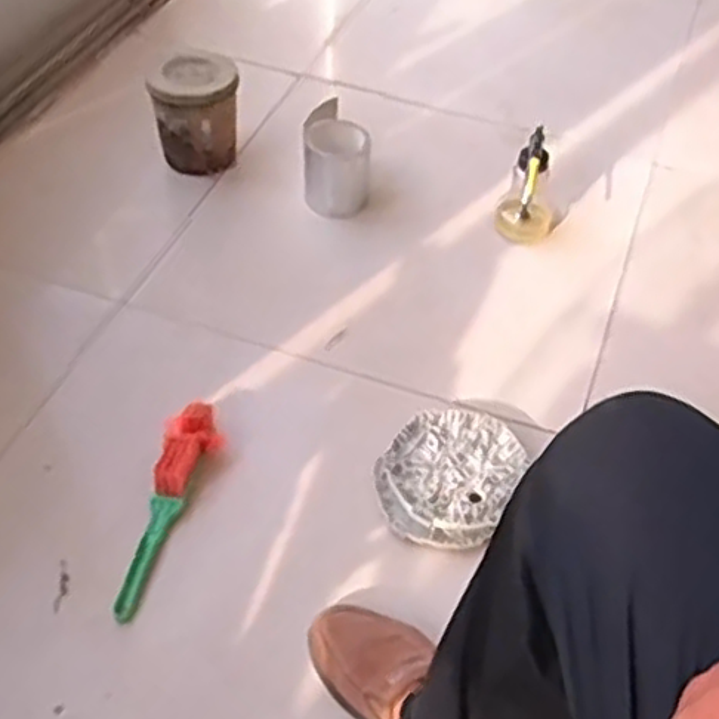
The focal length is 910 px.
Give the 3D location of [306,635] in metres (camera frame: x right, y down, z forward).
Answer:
(-0.051, 0.266, 0.861)

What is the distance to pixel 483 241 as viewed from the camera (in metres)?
1.29

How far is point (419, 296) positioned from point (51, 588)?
57.7cm

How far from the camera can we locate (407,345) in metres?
1.12

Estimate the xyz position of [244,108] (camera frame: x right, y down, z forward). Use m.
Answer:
(-0.172, -0.377, 1.407)

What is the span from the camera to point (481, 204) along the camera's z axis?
1.30 meters

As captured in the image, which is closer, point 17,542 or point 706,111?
point 17,542

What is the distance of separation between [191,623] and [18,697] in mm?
164

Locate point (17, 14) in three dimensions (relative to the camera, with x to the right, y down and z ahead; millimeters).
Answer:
(-503, -506, 1398)

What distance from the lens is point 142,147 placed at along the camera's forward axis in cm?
132.8

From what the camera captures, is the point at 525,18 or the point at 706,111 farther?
the point at 525,18

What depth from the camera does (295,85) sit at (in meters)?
1.46

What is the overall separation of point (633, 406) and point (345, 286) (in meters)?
0.77

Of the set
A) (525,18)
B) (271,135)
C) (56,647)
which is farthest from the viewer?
(525,18)

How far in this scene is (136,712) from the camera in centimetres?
80.9

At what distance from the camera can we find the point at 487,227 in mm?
1288

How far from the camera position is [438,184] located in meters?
1.33

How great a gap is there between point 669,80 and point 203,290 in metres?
0.97

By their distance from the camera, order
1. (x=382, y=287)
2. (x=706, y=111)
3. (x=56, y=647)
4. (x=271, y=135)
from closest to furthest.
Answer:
(x=56, y=647), (x=382, y=287), (x=271, y=135), (x=706, y=111)

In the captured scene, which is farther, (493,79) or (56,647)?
(493,79)

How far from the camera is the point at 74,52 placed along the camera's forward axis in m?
1.53

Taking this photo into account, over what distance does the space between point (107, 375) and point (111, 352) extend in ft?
0.10

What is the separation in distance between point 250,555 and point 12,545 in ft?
0.79
